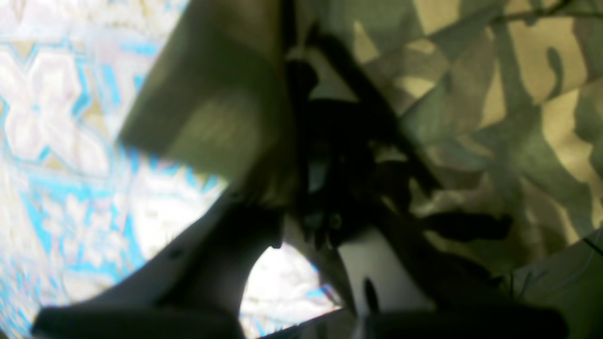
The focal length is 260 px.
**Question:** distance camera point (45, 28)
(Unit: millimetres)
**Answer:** ~114 millimetres

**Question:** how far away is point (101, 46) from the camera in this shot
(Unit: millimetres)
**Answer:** ~116 millimetres

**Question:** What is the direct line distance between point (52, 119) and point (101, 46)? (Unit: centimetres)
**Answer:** ~5.9 centimetres

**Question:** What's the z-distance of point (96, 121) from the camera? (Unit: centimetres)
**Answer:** ~13.5 centimetres

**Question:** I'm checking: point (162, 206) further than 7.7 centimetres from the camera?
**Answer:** yep

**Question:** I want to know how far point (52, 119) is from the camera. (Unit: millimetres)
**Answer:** ~138 millimetres

